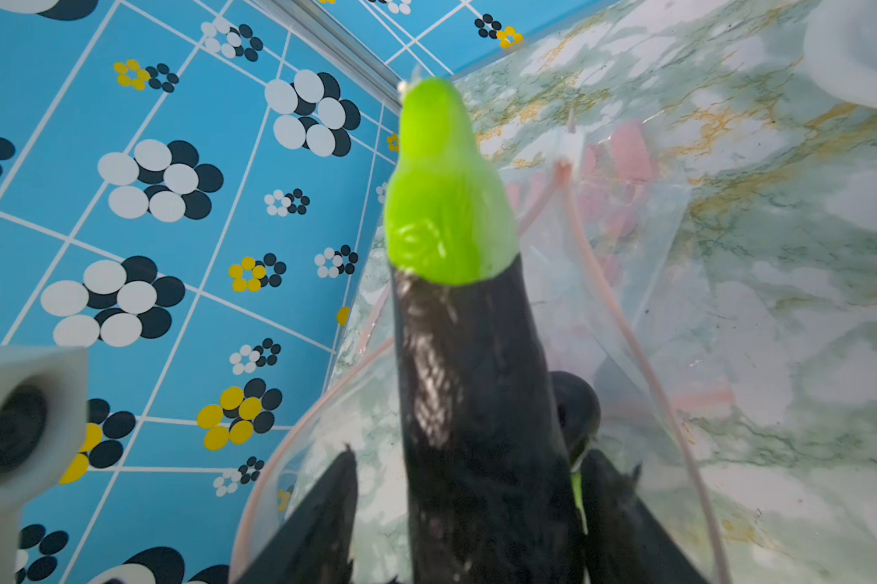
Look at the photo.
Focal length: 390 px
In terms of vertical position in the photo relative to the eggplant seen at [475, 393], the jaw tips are further down.
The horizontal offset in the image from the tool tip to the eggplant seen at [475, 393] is 0.3 centimetres to the right.
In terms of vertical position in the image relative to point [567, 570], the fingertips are further up.
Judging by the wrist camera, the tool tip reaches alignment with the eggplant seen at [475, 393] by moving up.
